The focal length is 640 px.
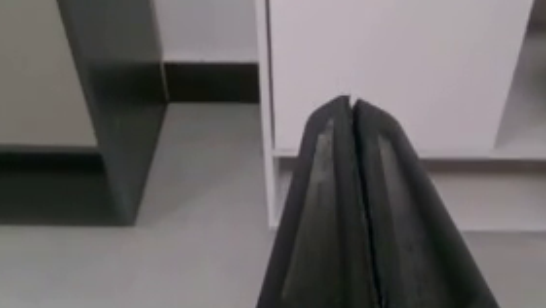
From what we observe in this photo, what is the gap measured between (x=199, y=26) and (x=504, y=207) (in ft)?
1.339

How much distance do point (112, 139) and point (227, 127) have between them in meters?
0.209

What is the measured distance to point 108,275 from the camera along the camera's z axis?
0.644m

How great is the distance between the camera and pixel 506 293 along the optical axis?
615 mm

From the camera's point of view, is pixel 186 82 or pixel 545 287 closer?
pixel 545 287

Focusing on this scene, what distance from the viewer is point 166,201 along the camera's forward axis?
0.714 metres

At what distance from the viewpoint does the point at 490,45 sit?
50.3cm

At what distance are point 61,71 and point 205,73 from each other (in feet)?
0.925

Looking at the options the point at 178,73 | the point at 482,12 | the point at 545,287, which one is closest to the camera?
the point at 482,12

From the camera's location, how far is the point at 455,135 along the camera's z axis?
57.1 cm

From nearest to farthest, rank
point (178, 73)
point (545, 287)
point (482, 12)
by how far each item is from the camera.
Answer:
point (482, 12), point (545, 287), point (178, 73)

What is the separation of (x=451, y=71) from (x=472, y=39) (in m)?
0.033

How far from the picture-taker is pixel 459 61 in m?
0.517

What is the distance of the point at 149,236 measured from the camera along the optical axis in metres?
0.677

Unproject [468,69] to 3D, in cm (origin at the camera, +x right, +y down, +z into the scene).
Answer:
(16.2, -7.0, 52.0)

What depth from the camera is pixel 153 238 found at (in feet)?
2.215

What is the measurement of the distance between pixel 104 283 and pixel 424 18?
397mm

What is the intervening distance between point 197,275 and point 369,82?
0.263 m

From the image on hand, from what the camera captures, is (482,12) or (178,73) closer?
(482,12)

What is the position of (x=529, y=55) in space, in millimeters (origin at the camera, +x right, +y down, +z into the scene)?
(271, -104, 661)

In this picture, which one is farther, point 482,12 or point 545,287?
point 545,287

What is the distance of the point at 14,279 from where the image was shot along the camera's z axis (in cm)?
64.3

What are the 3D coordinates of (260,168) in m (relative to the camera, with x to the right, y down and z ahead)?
(-0.016, 0.017, 0.750)
